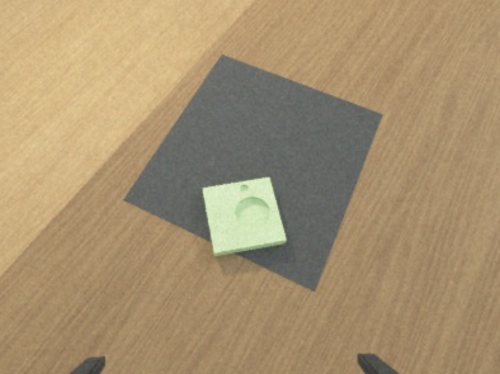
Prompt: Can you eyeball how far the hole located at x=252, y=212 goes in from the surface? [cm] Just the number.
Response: 0.7

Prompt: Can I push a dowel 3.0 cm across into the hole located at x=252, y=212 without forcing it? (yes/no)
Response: Yes

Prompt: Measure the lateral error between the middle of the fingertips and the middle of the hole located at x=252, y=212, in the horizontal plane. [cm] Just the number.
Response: 18.9

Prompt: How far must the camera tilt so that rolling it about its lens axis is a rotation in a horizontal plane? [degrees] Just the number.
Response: 27

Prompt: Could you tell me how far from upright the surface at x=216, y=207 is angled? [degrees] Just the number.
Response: 90

